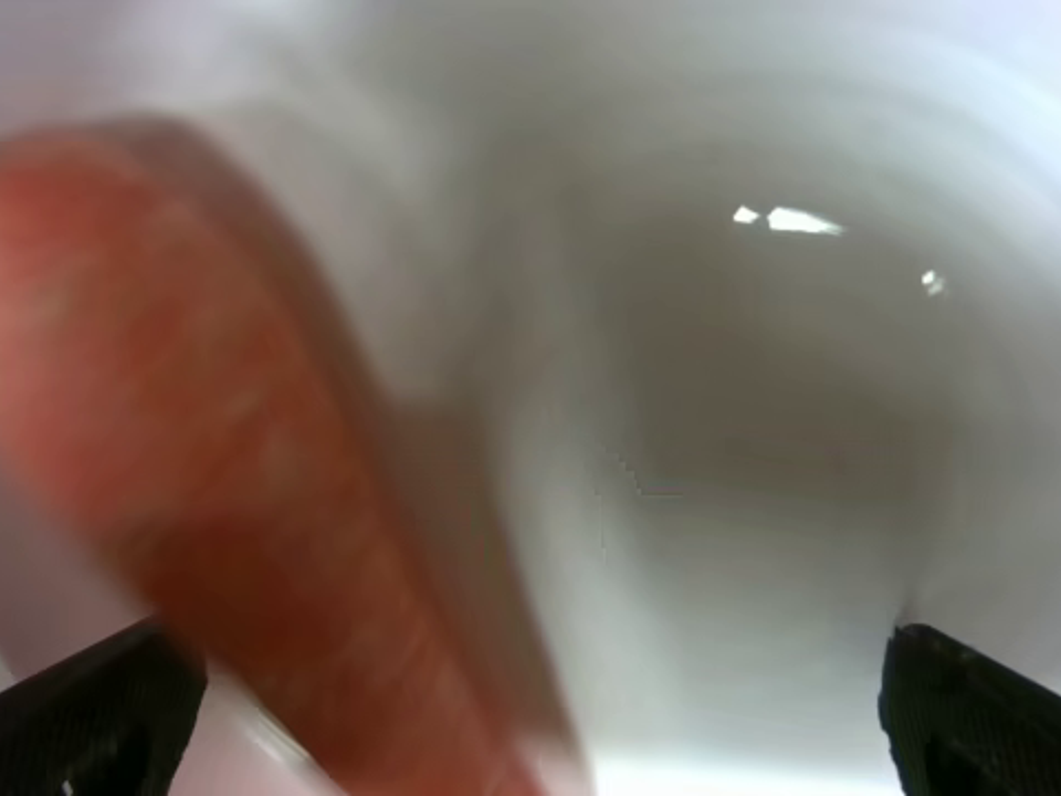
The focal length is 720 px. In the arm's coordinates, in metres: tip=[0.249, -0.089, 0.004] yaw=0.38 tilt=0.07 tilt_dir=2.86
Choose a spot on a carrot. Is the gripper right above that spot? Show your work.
Carrot: pixel (244, 564)
Where the gripper would land: (541, 604)
Error right in the picture: about -0.037 m
Error up in the picture: about 0.014 m
Picture right, in the arm's axes = (cos(yaw), sin(yaw)) = (cos(0.38), sin(0.38)) = (0.929, 0.371)
Picture up, in the arm's axes = (-sin(yaw), cos(yaw)) = (-0.371, 0.929)
Move = error right * picture right + error up * picture up = -0.037 * (0.929, 0.371) + 0.014 * (-0.371, 0.929) = (-0.040, -0.001) m
Target = tip + move = (0.249, -0.089) + (-0.040, -0.001) = (0.209, -0.090) m
Length of the move = sqrt((-0.040)^2 + (-0.001)^2) = 0.040 m
Lined up (within 0.02 m)? 0.040 >= 0.02, so no
